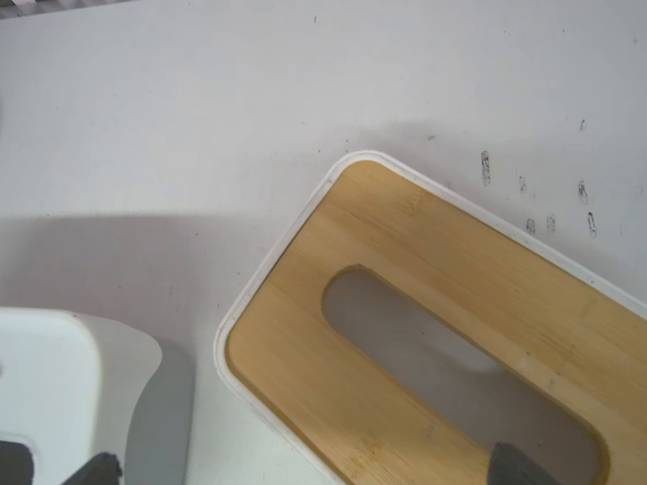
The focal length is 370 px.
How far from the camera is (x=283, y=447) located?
0.202 meters

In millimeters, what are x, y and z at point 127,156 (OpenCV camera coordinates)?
(-157, -64, 275)

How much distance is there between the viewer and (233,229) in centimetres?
24.9

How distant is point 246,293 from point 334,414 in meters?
0.063

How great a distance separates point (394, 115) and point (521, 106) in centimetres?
8.1

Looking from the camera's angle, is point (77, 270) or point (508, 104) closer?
point (77, 270)

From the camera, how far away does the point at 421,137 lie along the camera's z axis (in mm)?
268

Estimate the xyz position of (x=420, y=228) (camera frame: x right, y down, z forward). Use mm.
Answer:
(43, -6, 176)

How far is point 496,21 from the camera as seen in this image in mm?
298

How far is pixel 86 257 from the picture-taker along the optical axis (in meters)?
0.246

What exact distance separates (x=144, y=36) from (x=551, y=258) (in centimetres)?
34.9

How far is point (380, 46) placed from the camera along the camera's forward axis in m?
0.297

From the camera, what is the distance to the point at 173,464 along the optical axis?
0.194 m

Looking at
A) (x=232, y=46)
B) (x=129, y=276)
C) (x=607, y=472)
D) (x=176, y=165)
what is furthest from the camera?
(x=232, y=46)

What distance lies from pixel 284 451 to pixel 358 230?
4.88 inches

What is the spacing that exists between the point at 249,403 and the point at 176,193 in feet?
0.542

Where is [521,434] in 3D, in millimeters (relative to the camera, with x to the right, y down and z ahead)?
(100, 94, 202)

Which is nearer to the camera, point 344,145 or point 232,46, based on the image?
point 344,145

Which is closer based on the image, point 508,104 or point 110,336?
point 110,336

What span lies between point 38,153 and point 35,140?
1.4 cm

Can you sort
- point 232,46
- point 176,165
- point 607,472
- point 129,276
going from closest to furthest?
point 607,472 → point 129,276 → point 176,165 → point 232,46

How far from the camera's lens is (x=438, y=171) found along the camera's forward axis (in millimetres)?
258

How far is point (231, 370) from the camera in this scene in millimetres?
160
